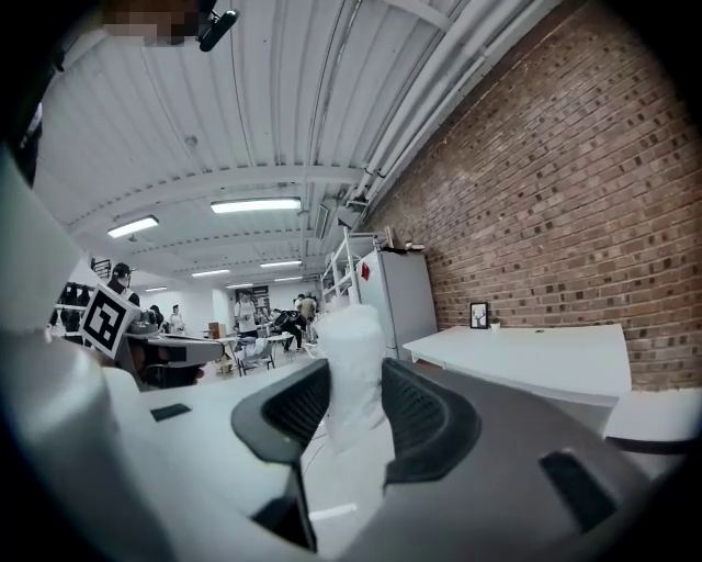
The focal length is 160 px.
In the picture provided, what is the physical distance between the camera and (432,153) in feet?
4.246

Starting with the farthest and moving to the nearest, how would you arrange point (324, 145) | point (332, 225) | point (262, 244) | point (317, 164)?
point (262, 244) > point (332, 225) > point (317, 164) > point (324, 145)

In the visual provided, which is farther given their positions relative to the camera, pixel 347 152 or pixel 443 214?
pixel 347 152

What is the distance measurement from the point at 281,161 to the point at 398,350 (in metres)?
2.488

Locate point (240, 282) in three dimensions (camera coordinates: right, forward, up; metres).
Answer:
(-3.258, 4.333, -0.070)

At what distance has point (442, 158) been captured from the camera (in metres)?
1.208

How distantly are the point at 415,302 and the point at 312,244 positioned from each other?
11.065 feet

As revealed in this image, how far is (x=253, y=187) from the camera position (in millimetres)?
2025

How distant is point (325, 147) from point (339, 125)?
0.339 metres

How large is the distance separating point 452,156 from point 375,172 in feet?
3.165

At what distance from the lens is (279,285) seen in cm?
420.3

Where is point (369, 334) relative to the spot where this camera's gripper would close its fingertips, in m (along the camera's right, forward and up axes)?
(0.018, -0.003, 0.018)

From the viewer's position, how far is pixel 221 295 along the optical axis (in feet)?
15.804

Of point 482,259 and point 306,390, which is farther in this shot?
point 482,259

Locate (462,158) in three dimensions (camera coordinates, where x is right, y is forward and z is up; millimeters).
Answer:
(891, 1025, 987)

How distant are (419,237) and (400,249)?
16.20 inches

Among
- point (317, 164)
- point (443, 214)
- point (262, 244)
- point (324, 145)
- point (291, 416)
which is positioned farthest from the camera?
point (262, 244)

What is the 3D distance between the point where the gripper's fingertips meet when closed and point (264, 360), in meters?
2.616

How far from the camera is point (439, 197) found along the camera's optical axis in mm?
1349

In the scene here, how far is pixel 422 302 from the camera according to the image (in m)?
1.471

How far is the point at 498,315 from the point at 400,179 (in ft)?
5.913

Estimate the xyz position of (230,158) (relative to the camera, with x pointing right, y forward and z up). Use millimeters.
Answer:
(-1456, 1466, 1460)

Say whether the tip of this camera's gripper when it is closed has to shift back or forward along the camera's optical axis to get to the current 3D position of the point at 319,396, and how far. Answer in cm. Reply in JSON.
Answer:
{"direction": "back", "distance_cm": 1.8}

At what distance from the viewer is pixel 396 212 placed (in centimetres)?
202.7

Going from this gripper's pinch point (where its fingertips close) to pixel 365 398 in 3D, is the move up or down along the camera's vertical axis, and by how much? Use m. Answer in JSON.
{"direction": "down", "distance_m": 0.025}

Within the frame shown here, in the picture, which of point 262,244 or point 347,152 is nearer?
point 347,152

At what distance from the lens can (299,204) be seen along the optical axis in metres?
2.092
